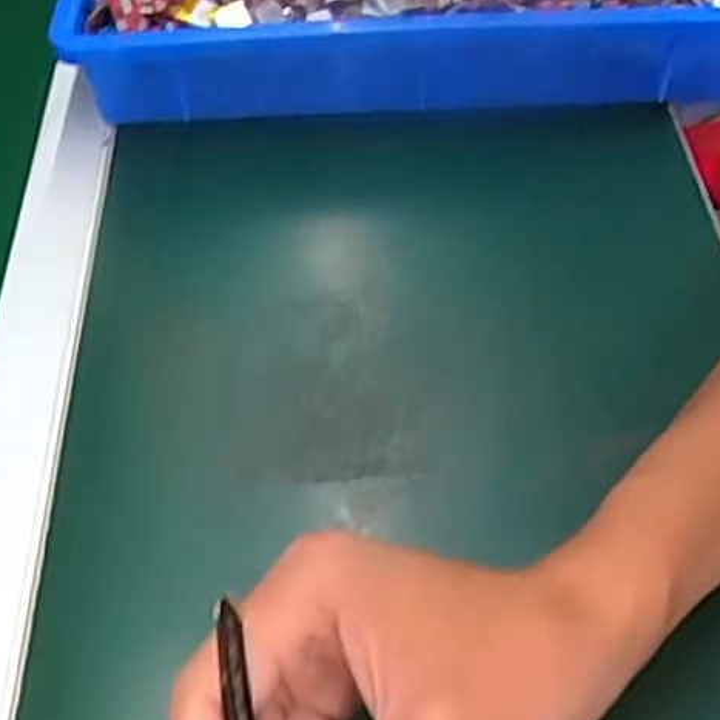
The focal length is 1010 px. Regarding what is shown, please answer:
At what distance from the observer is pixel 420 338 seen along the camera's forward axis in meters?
0.449

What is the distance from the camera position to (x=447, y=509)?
0.394m

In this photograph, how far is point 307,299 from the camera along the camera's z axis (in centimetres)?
46.3

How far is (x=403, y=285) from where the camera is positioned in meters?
0.462

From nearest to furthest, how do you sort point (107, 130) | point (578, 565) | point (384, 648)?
point (384, 648) → point (578, 565) → point (107, 130)

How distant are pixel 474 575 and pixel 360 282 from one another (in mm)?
203

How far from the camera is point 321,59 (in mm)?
488

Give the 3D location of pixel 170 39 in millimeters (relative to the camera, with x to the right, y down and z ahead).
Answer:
(-92, -155, 476)

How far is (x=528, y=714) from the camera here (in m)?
0.263

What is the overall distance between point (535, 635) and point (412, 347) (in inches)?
7.48

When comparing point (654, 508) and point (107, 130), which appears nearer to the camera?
point (654, 508)

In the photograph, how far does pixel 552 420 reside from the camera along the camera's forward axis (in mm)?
420

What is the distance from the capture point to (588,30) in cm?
48.0

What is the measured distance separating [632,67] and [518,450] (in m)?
0.216

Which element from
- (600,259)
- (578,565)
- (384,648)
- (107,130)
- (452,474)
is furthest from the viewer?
(107,130)

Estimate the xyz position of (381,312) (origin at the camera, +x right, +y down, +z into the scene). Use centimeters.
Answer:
(1.0, -2.2, 45.4)

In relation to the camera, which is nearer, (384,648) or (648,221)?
(384,648)

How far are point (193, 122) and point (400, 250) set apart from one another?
0.460 feet

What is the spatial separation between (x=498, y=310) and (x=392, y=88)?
135 millimetres

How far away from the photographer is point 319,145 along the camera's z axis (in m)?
0.532

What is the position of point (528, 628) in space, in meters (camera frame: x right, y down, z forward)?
(0.044, 0.071, 0.275)

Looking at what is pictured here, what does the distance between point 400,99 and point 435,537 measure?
23.9 cm

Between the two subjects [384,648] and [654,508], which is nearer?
[384,648]
